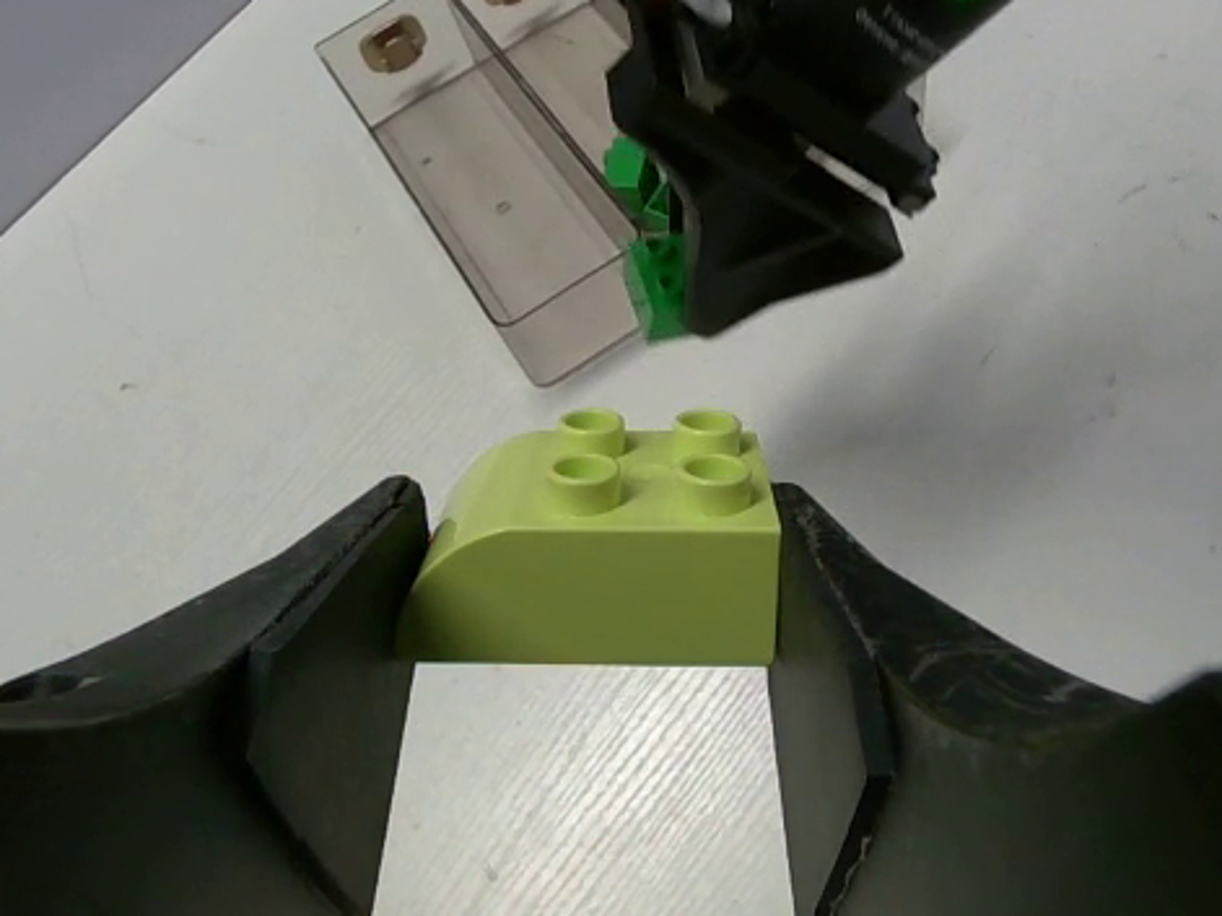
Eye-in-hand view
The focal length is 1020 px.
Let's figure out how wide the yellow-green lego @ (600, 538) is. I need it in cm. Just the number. 4.2
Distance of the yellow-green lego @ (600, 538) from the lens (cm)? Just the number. 11.9
